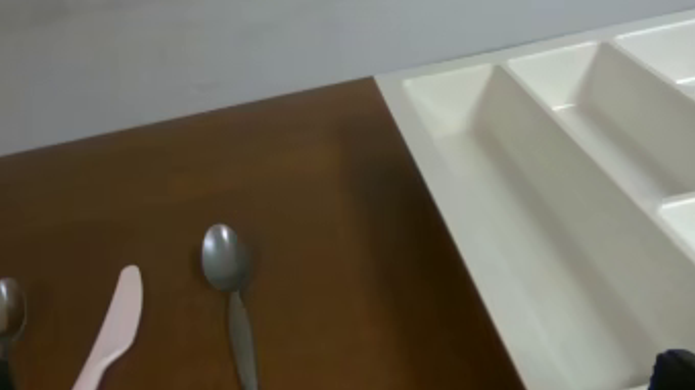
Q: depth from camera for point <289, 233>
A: It's 431 millimetres away.
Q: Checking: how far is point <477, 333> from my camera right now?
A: 335 millimetres from the camera.
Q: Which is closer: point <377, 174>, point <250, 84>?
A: Point <377, 174>, it seems.
